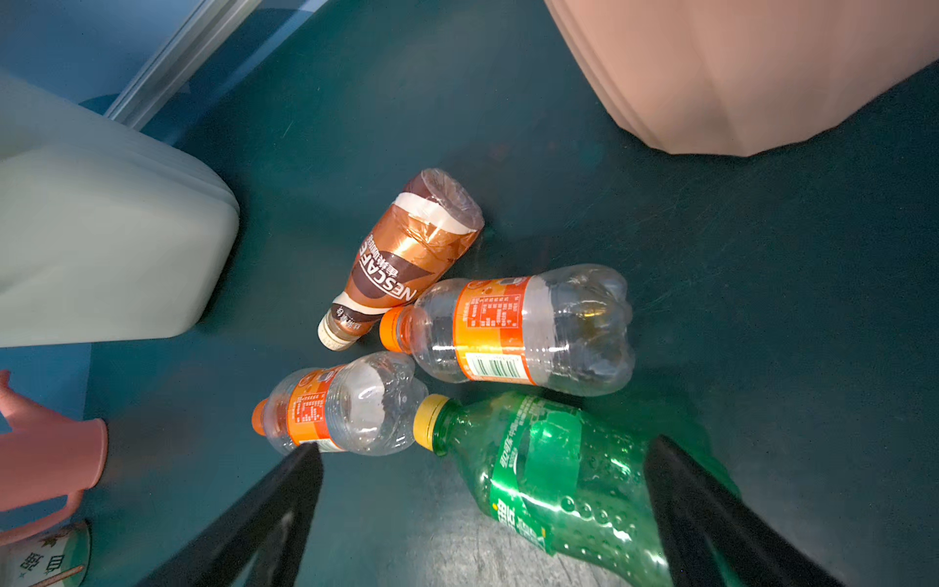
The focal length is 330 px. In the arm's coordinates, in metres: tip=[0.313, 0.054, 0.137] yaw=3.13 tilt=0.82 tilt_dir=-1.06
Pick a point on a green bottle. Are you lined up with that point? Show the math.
Green bottle: at (549, 467)
Going straight down, the gripper lands at: (545, 413)
Gap right in the image ≈ 0.004 m
Gap up in the image ≈ -0.020 m
Image right, in the arm's axes = (cos(yaw), sin(yaw)) = (cos(3.13), sin(3.13)) = (-1.000, 0.012)
Image up, in the arm's axes = (-sin(yaw), cos(yaw)) = (-0.012, -1.000)
Move = gap right × image right + gap up × image up = 0.004 × (-1.000, 0.012) + (-0.020) × (-0.012, -1.000) = (-0.004, 0.020) m
New position = tip + move = (0.313, 0.054) + (-0.004, 0.020) = (0.309, 0.074) m
Length of the move = √((-0.004)² + 0.020²) = 0.02040 m
Lined up (within 0.02 m)? 0.02040 ≥ 0.02, so no
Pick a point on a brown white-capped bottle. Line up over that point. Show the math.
Brown white-capped bottle: at (428, 227)
Going straight down, the gripper lands at: (545, 413)
Gap right in the image ≈ -0.062 m
Gap up in the image ≈ 0.099 m
Image right, in the arm's axes = (cos(yaw), sin(yaw)) = (cos(3.13), sin(3.13)) = (-1.000, 0.012)
Image up, in the arm's axes = (-sin(yaw), cos(yaw)) = (-0.012, -1.000)
Move = gap right × image right + gap up × image up = -0.062 × (-1.000, 0.012) + 0.099 × (-0.012, -1.000) = (0.061, -0.100) m
New position = tip + move = (0.313, 0.054) + (0.061, -0.100) = (0.374, -0.046) m
Length of the move = √(0.061² + (-0.100)²) = 0.117 m
Lined up before the move (within 0.02 m)? 0.117 ≥ 0.02, so no
